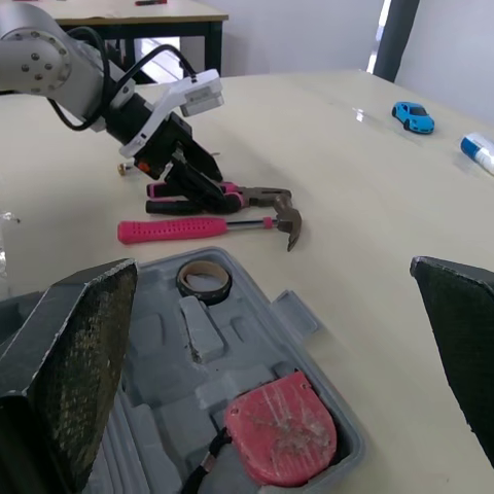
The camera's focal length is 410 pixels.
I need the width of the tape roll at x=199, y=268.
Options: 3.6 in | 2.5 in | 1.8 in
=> 1.8 in
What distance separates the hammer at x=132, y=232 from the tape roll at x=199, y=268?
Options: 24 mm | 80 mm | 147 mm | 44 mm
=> 80 mm
